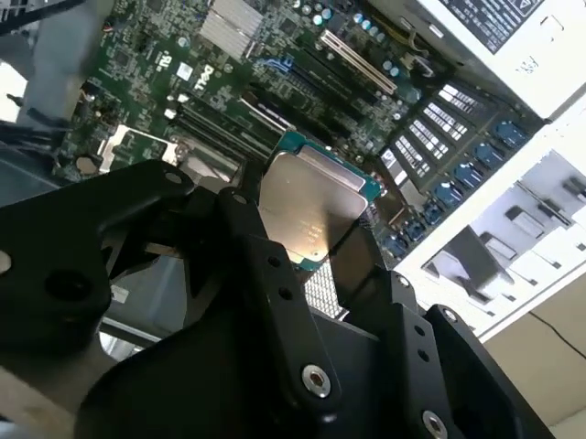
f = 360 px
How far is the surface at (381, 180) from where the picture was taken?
36.3 centimetres
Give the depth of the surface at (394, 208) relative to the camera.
32.1 centimetres
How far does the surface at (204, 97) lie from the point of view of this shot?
36.0 centimetres
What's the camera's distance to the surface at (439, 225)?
26.8 centimetres
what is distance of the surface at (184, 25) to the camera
32.6 centimetres
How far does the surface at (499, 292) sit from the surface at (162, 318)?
32.8 centimetres
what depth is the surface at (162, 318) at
35.9 centimetres
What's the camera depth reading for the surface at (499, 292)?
34.3 centimetres
